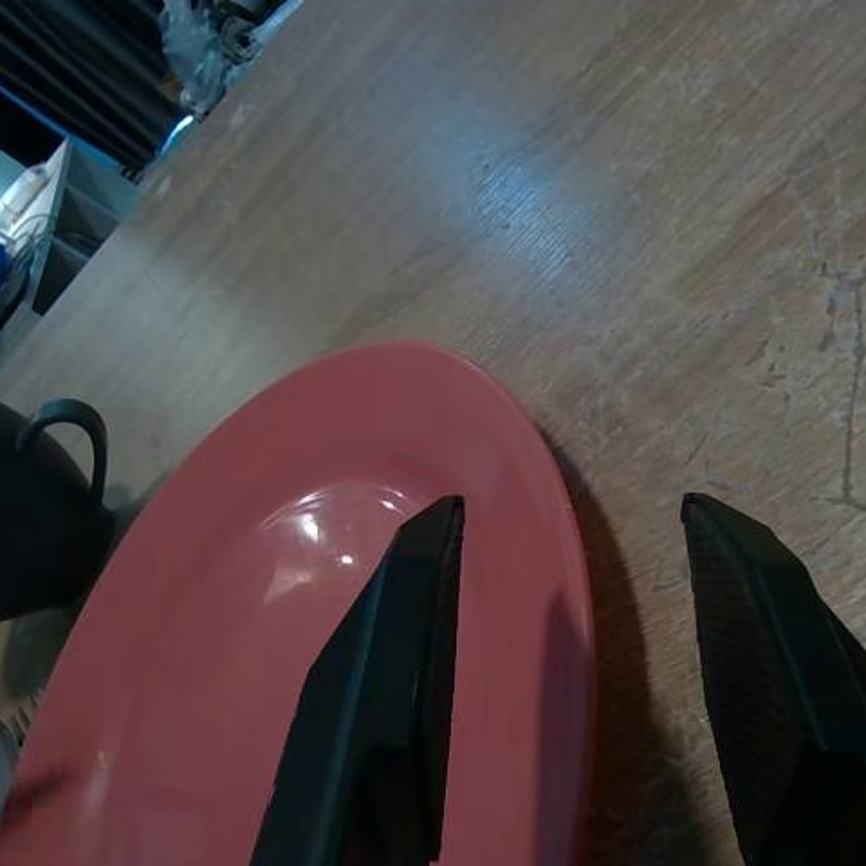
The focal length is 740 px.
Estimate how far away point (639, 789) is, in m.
0.114
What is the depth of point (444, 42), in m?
0.328
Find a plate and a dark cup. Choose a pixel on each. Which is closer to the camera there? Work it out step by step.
Plate: pixel (156, 740), depth ≈ 20.8 cm
Dark cup: pixel (15, 527), depth ≈ 26.6 cm
Compare the depths: 20.8 < 26.6
Closer: plate
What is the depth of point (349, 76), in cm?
39.5
